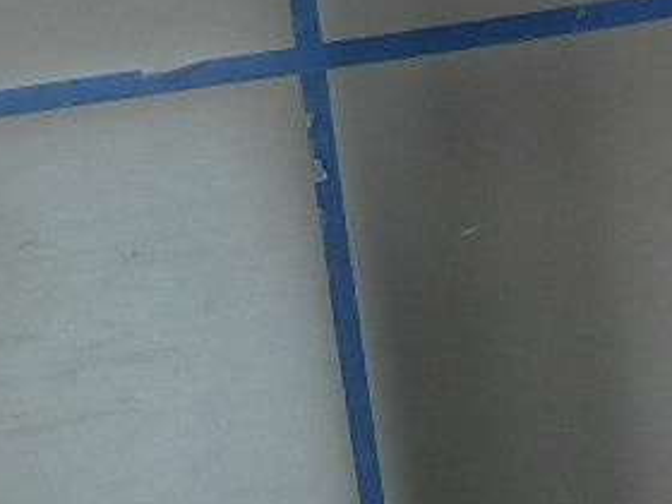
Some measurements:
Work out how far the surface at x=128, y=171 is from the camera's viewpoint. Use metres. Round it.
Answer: It's about 0.43 metres away.
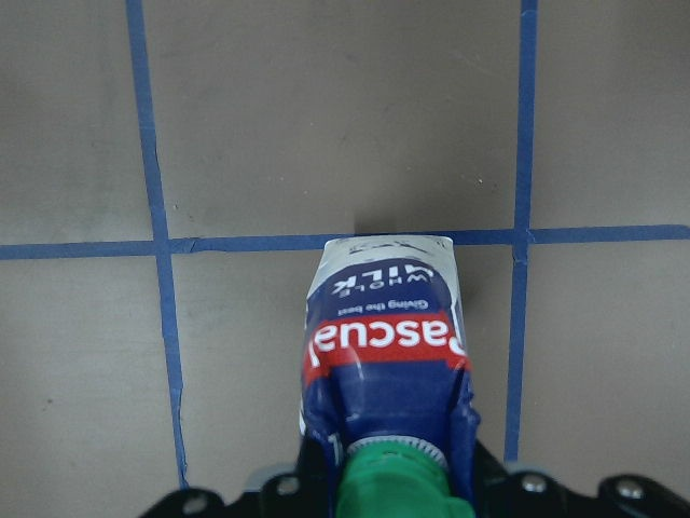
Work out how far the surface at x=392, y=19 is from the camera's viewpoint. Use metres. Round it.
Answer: It's about 0.30 metres away.
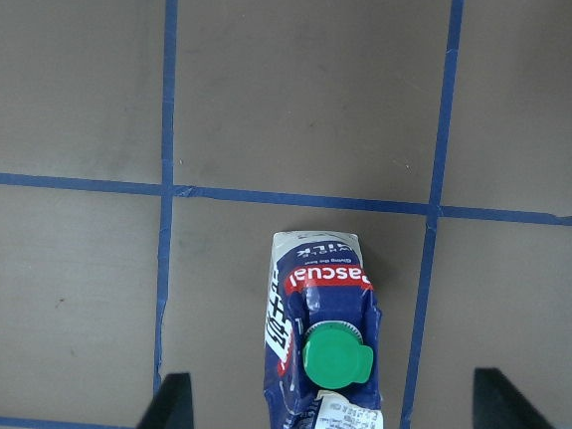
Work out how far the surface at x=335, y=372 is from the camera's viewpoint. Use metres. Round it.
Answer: It's about 0.23 metres away.
